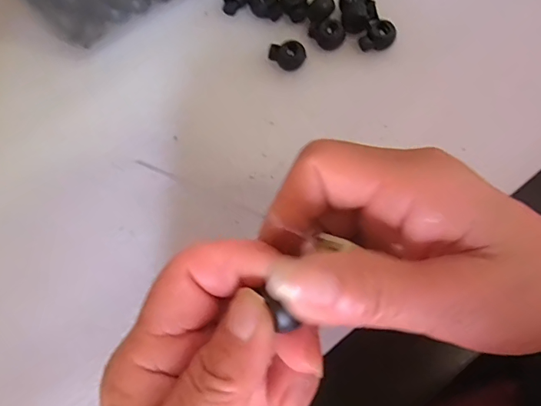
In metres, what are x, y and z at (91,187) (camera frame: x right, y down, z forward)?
(-0.114, -0.010, 0.282)

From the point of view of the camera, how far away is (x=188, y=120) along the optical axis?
0.930ft

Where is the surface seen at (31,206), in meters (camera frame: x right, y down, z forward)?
(-0.151, 0.002, 0.282)

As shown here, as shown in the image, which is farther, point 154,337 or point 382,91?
point 382,91

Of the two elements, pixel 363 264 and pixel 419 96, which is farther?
pixel 419 96

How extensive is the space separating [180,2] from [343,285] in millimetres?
261

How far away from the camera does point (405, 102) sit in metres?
0.276

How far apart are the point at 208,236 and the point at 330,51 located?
0.484 ft

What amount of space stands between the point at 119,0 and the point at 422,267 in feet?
0.824

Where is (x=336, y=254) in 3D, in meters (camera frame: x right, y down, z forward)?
(0.023, 0.018, 0.151)

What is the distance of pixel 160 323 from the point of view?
15.0 centimetres

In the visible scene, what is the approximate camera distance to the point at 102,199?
27.8 cm

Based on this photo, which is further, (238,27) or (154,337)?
(238,27)

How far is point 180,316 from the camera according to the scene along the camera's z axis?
15.2cm

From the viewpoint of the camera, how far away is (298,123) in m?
0.278

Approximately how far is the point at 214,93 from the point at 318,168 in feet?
0.497

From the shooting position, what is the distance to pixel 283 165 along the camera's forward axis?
0.887ft

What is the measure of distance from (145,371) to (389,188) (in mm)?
102

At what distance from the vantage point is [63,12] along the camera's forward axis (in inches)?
10.48

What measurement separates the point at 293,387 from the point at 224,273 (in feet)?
0.172

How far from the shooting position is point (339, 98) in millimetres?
284

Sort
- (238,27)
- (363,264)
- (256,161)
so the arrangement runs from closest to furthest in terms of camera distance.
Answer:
1. (363,264)
2. (256,161)
3. (238,27)

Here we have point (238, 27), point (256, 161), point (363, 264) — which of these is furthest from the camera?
point (238, 27)
